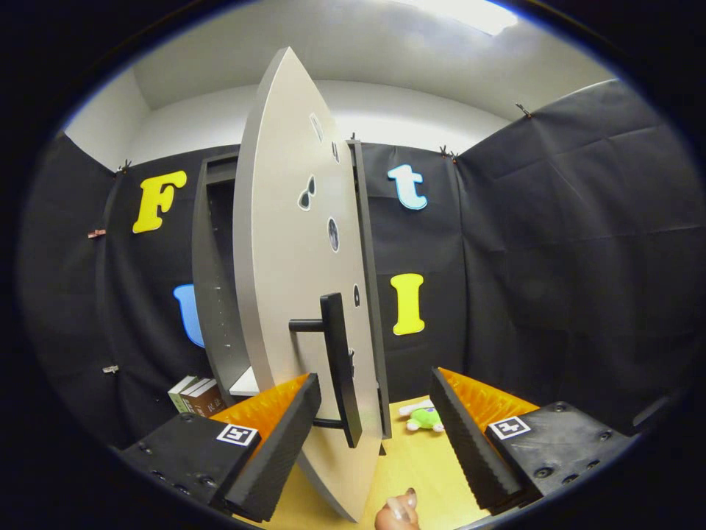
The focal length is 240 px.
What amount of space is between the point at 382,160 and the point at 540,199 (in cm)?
78.2

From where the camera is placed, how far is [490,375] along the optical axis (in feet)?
3.191

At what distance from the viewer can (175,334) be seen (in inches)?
28.39

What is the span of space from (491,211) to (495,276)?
1.208ft

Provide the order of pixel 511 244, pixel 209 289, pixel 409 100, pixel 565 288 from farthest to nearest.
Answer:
pixel 409 100 → pixel 511 244 → pixel 565 288 → pixel 209 289

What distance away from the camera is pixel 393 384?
0.986 m

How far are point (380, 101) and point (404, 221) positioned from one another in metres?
1.083

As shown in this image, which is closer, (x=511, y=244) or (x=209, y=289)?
(x=209, y=289)

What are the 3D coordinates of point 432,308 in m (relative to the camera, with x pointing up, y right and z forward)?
(-0.234, 0.369, 1.070)

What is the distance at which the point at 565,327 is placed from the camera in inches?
25.12

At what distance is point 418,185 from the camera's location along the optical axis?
1134 mm

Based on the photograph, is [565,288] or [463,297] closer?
[565,288]

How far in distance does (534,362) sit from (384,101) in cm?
197.5

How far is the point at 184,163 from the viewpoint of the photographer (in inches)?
32.12

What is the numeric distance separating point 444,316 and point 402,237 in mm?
478

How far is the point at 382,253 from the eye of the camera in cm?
105.0

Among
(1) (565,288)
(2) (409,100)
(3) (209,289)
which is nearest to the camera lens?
(3) (209,289)

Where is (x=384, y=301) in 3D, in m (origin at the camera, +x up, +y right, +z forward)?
(-0.181, 0.138, 1.027)

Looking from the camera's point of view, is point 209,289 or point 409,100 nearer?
point 209,289

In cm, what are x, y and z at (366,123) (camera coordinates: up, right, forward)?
(97.8, 6.4, 121.6)

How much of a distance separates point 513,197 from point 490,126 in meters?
1.252

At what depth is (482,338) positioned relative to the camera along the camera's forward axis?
1.032 metres

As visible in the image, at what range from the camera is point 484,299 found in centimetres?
105.9
